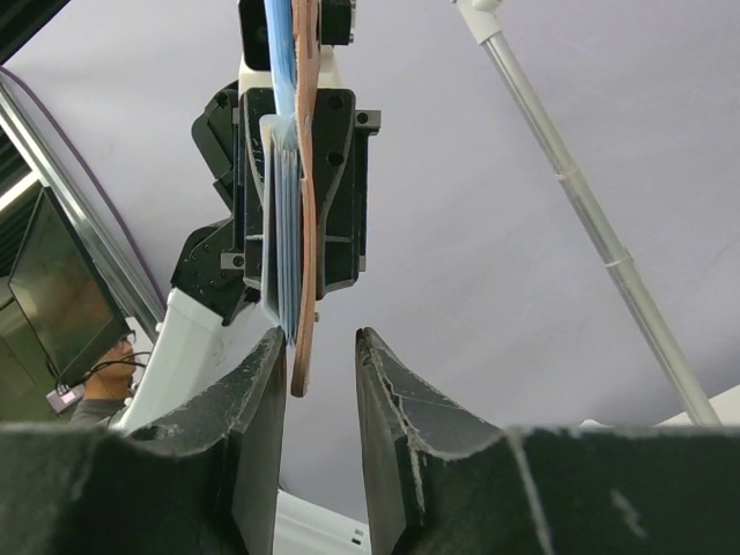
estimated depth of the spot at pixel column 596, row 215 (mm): 512
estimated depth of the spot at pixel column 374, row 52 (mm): 652
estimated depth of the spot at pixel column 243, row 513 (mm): 69
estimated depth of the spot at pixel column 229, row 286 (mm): 374
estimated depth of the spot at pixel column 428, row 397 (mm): 94
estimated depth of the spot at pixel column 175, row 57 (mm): 670
